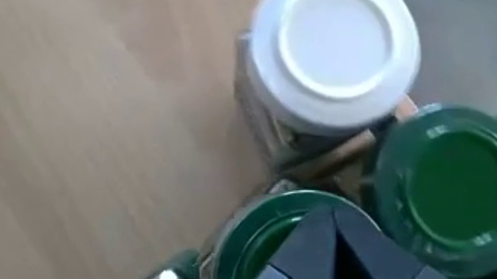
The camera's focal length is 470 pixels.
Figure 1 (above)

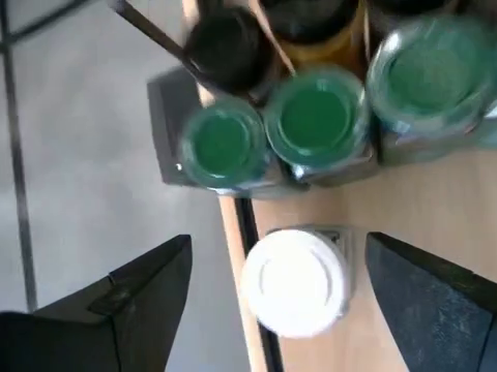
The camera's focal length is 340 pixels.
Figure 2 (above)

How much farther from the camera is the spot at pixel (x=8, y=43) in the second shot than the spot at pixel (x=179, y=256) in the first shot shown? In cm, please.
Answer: 155.5 centimeters.
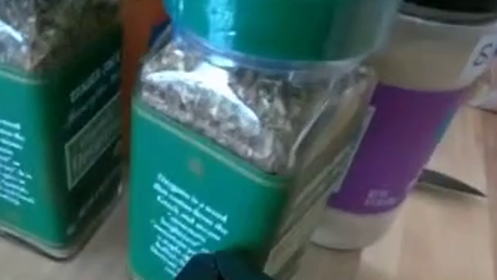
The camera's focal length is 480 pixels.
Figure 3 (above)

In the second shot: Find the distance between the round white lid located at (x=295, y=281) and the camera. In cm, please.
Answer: 13.9 centimeters.
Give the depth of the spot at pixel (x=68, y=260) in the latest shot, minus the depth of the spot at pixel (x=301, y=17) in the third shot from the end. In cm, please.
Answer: 3.3 centimeters.
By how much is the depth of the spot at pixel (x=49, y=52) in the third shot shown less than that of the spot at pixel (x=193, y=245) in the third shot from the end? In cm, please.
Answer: 10.3 centimeters.
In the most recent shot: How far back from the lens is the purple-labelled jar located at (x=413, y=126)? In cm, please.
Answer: 14.7 centimeters.
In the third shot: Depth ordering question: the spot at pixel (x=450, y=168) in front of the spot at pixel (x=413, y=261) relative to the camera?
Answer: Nope.
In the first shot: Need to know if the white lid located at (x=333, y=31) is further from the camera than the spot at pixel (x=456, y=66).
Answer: Nope.
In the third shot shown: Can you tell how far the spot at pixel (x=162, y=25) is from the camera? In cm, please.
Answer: 16.5 centimeters.
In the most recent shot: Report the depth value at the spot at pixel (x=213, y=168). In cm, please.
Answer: 10.1 centimeters.
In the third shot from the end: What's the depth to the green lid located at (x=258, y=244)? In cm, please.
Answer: 10.9 centimeters.
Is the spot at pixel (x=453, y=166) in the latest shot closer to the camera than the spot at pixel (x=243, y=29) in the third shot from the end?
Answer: Nope.
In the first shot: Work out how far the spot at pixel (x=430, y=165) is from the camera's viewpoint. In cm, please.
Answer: 11.3 centimeters.
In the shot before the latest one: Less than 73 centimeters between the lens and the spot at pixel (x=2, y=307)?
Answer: Nope.
